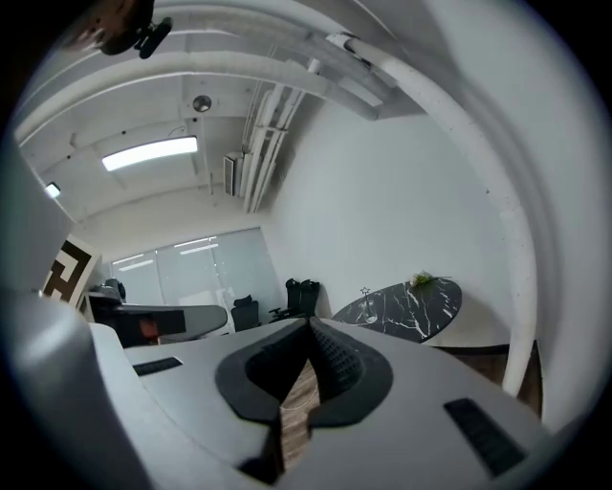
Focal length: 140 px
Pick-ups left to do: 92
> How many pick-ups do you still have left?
92 pick-ups
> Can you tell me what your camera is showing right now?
A wide fisheye view from my gripper shows a white-walled room with exposed ceiling pipes, a glass partition, dark chairs and a black marble-patterned table.
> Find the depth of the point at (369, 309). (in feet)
2.9 ft
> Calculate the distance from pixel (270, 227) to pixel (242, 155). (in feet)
5.7 ft
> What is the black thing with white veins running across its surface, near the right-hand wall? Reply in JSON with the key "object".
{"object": "table"}
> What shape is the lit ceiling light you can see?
It is a long, narrow rectangle.
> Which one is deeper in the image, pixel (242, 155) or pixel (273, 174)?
pixel (273, 174)
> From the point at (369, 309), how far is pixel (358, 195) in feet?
3.4 ft
